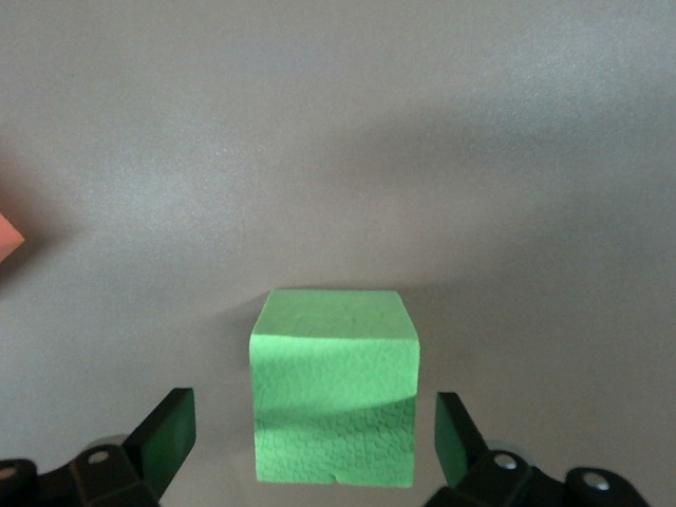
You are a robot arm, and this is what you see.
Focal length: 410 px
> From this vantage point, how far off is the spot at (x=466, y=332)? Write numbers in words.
twenty centimetres
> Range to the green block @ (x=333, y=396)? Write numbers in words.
fifteen centimetres
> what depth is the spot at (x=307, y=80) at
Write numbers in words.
eighteen centimetres
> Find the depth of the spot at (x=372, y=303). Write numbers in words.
eighteen centimetres
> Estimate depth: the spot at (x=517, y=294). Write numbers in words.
twenty centimetres
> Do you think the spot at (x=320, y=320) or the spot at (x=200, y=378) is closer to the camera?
the spot at (x=320, y=320)
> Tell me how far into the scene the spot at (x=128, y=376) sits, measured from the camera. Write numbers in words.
twenty-one centimetres
